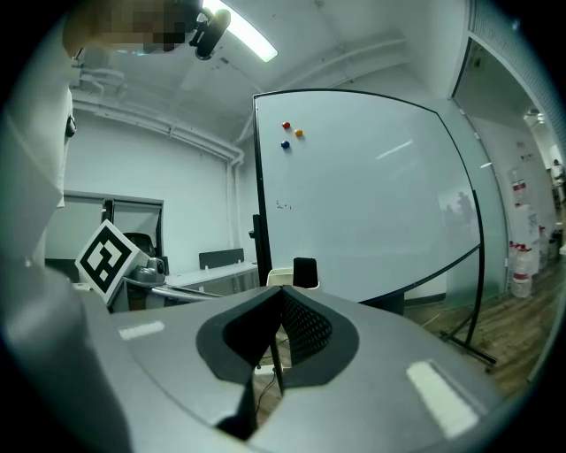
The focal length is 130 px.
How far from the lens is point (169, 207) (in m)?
1.574

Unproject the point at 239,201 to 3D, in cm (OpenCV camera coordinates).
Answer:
(-89.9, -41.6, 259.1)

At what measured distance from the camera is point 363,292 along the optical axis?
34.8 centimetres

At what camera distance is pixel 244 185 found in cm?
265.7

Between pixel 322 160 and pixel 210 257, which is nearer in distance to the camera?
pixel 322 160

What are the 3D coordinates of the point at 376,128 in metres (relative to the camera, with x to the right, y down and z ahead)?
(0.383, -0.387, 0.422)

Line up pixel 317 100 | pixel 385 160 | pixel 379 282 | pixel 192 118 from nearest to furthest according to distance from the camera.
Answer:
pixel 379 282 → pixel 385 160 → pixel 317 100 → pixel 192 118

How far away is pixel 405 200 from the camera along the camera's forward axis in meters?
0.378

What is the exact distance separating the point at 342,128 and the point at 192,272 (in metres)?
2.120

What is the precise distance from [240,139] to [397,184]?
274.5 centimetres

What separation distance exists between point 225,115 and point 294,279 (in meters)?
3.059

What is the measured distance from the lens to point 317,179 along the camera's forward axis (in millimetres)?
404

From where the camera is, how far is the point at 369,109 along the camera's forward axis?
1.439ft

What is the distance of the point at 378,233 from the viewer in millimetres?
370

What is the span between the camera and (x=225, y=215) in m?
2.353

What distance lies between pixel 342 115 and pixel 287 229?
51.5 centimetres

